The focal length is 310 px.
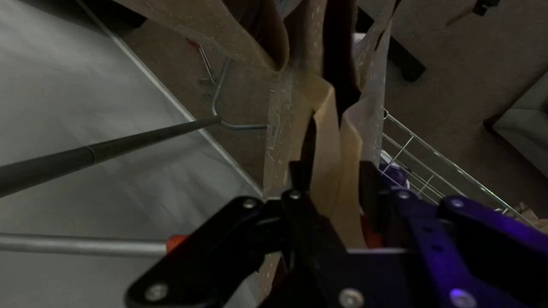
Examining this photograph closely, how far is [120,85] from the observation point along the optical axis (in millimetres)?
1152

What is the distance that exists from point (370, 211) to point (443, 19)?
5.523ft

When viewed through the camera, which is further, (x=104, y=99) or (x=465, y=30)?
(x=465, y=30)

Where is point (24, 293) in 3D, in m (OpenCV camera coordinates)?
(-0.303, 0.167, 0.378)

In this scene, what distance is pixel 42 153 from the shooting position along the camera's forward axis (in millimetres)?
574

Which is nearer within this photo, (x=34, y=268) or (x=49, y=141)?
(x=34, y=268)

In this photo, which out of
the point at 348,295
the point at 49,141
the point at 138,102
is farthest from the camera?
the point at 138,102

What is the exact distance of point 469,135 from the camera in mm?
1608

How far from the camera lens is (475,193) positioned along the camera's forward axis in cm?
164.4

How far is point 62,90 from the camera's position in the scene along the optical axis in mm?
798

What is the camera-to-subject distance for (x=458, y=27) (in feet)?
4.943

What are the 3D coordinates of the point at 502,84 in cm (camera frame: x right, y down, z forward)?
(111.4, -34.6, 154.9)

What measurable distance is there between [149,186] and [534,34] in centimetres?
182.2

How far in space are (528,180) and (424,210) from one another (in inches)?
77.71

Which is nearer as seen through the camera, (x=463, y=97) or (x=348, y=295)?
(x=348, y=295)

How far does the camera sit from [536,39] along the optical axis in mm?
1500

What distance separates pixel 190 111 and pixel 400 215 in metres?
1.602

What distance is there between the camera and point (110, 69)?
119.8cm

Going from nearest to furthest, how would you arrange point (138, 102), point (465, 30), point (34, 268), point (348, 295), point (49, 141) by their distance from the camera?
1. point (348, 295)
2. point (34, 268)
3. point (49, 141)
4. point (138, 102)
5. point (465, 30)

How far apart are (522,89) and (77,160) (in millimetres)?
1895

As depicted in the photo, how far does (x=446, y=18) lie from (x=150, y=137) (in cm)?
150.5

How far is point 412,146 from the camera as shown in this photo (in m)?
1.622

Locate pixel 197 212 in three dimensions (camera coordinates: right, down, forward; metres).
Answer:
(-0.227, 0.167, 0.898)
